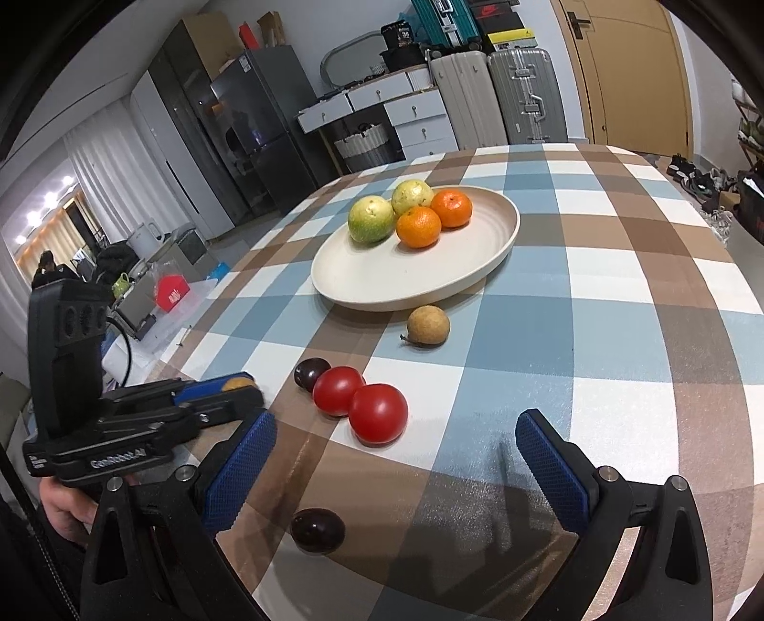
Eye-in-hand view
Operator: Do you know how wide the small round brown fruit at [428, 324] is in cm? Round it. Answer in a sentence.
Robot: Measured across, the small round brown fruit at [428, 324] comes to 3 cm.
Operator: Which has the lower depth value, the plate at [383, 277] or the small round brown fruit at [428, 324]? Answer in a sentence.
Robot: Between the plate at [383, 277] and the small round brown fruit at [428, 324], the one that comes first in depth is the small round brown fruit.
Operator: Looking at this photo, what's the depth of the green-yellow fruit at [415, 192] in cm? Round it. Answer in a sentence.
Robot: The distance from the camera to the green-yellow fruit at [415, 192] is 30 cm.
